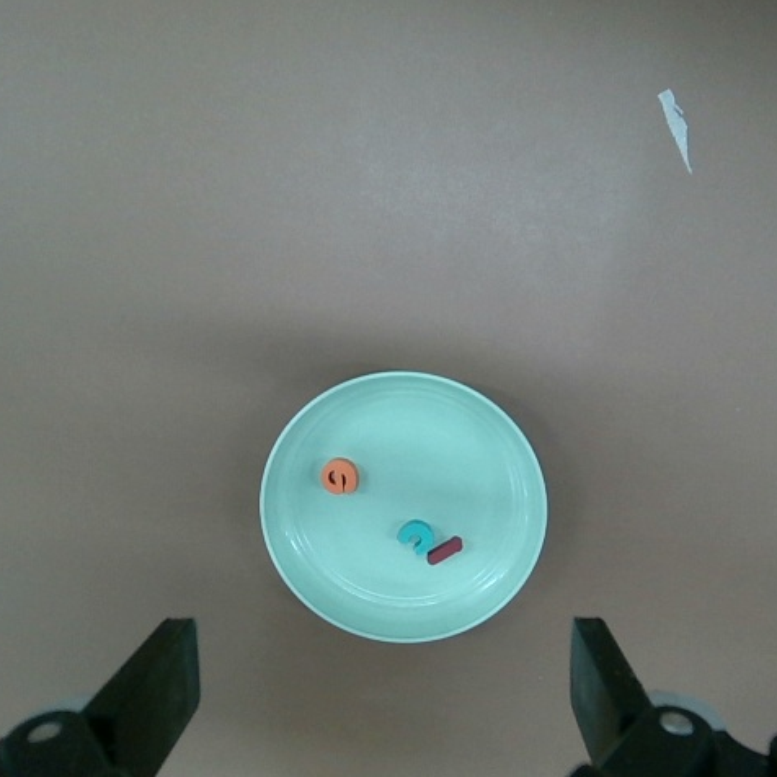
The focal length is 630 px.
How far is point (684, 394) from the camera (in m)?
0.44
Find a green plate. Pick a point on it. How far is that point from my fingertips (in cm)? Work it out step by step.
Where the fingertips would meet: pixel (386, 631), depth ≈ 16.4 cm
Green plate: pixel (441, 457), depth ≈ 44.7 cm
Forward = object depth - fingertip depth = 44.7 - 16.4 = 28.3 cm
Right of the fingertips ≈ 2.1 cm
Down from the fingertips ≈ -1.6 cm
Distance = sqrt(forward^2 + right^2 + down^2) = sqrt(28.3^2 + 2.1^2 + (-1.6)^2) = 28.4 cm
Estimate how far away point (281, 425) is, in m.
0.45
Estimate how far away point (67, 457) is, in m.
0.46
